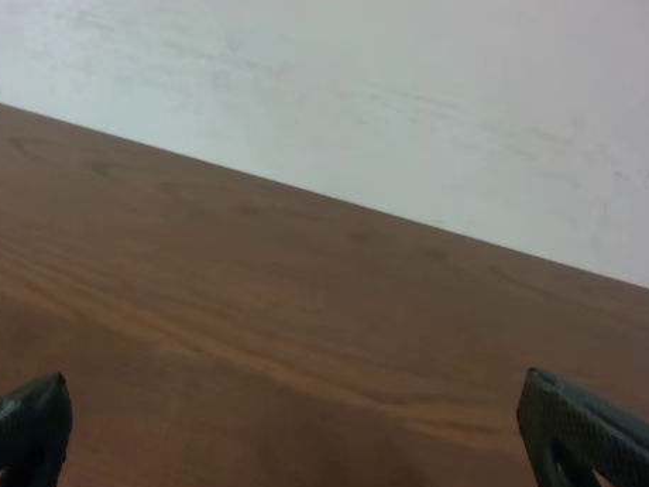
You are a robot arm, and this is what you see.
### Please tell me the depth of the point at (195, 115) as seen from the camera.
around 59.1 centimeters

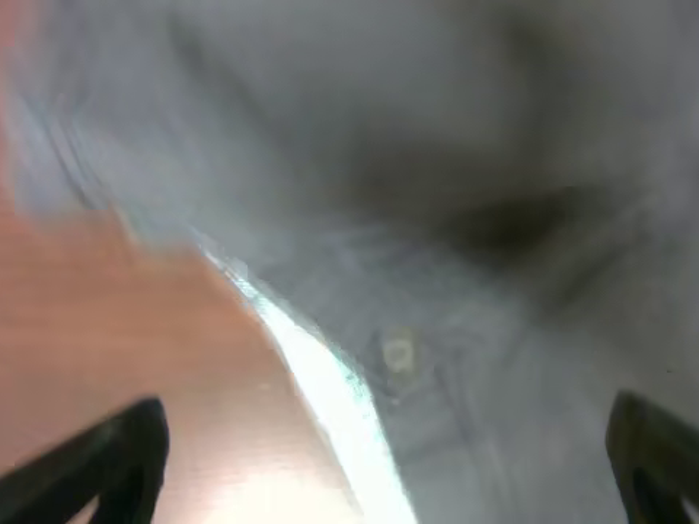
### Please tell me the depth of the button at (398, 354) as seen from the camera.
around 23.6 centimeters

